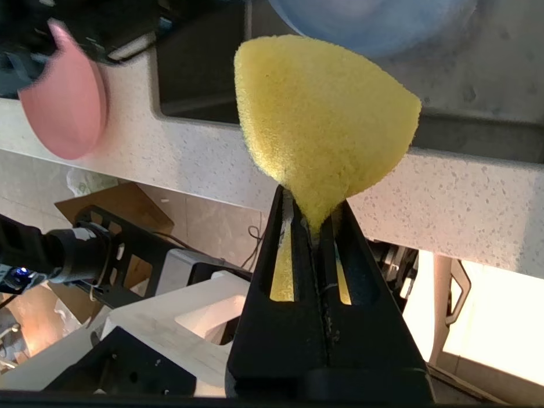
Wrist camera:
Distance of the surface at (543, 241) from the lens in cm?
33.0

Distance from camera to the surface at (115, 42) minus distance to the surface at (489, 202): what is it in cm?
-9.4

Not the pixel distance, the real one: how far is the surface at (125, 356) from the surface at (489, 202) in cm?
34.9

